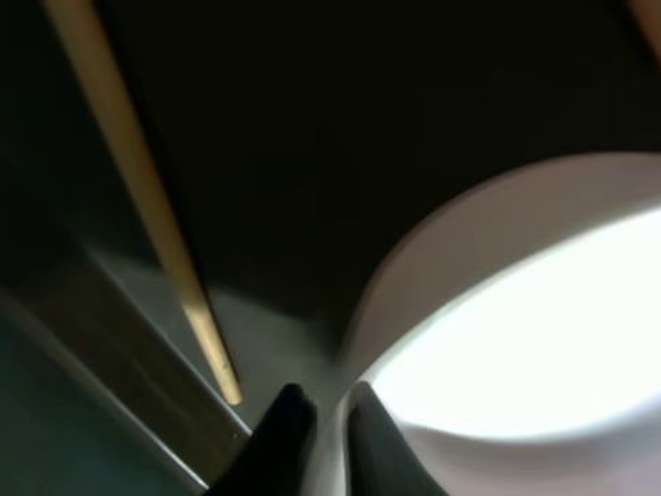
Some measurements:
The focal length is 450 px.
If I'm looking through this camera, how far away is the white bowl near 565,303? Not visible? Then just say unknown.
10.7cm.

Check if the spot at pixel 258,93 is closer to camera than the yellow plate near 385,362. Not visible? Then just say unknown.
unknown

